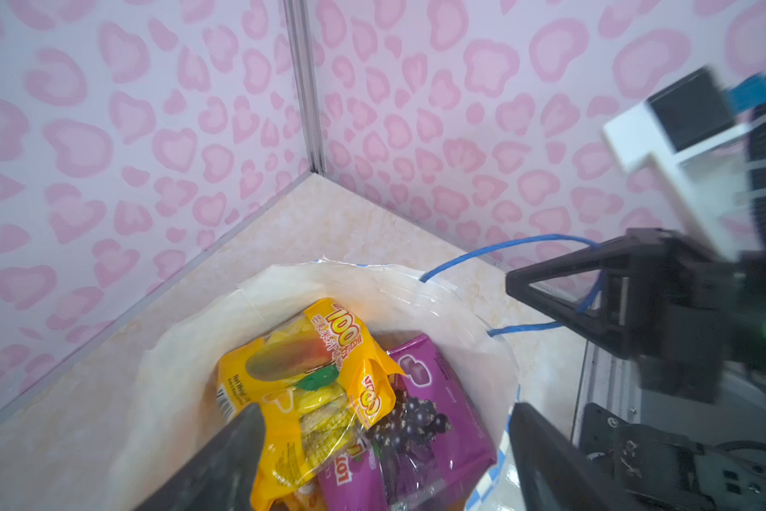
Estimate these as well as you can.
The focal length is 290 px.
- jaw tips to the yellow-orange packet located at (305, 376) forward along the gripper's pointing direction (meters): 0.136
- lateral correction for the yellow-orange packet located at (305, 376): left
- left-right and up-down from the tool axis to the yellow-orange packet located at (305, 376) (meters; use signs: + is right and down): [-0.073, 0.132]
